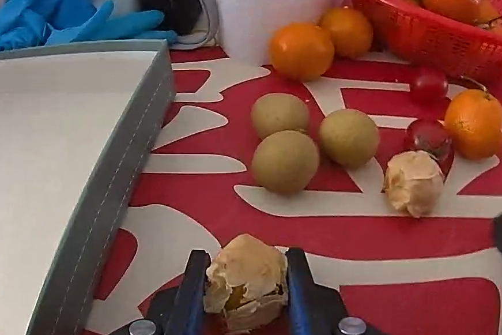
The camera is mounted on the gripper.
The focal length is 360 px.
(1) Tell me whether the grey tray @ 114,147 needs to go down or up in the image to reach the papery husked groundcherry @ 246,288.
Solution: Down.
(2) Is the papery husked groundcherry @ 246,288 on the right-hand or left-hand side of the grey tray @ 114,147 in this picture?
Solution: Right.
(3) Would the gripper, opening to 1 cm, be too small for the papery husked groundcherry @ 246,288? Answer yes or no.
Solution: Yes.
